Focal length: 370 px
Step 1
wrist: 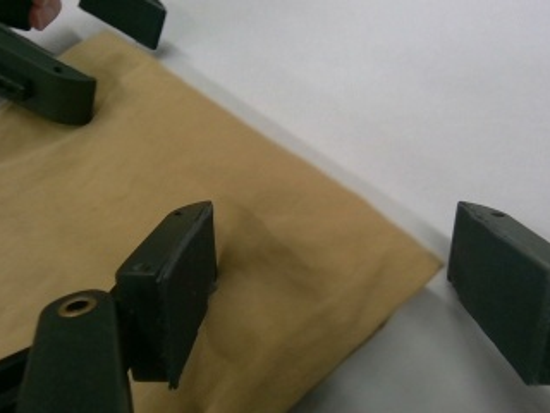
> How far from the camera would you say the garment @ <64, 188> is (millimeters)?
roughly 149 mm
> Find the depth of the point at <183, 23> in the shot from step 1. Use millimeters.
roughly 214 mm
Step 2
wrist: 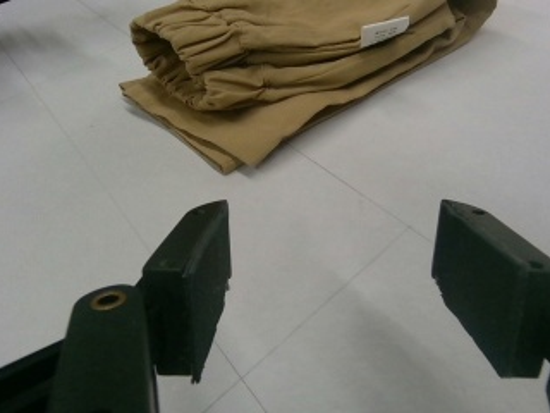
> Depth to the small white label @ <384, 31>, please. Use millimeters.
roughly 208 mm
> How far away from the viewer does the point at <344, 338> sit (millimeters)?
roughly 139 mm
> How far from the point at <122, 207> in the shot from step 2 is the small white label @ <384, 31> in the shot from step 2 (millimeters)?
roughly 175 mm
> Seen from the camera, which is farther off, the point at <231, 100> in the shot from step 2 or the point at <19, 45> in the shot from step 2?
the point at <19, 45> in the shot from step 2
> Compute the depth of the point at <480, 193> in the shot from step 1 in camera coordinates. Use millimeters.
roughly 113 mm
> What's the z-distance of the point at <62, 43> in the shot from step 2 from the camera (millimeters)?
roughly 368 mm
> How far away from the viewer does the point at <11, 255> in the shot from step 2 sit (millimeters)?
roughly 202 mm
